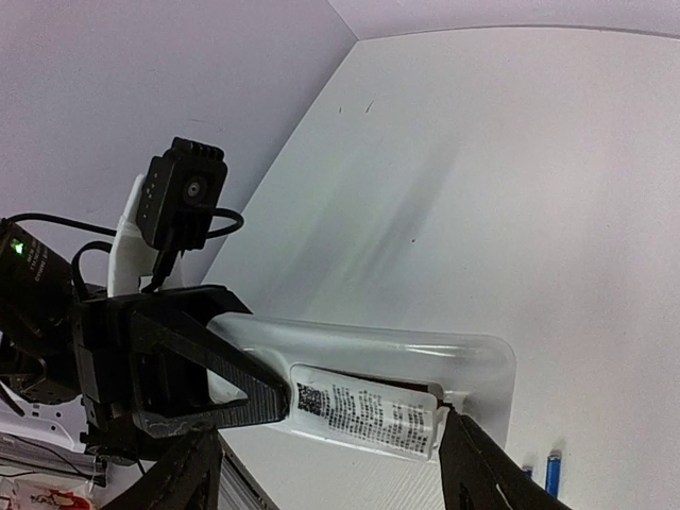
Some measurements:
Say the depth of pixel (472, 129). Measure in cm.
About 40 centimeters.
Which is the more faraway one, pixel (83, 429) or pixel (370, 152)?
Pixel (370, 152).
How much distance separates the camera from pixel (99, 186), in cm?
About 48 centimeters.
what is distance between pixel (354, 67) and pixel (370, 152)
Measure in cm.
About 25 centimeters.
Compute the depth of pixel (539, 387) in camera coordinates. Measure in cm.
About 25 centimeters.
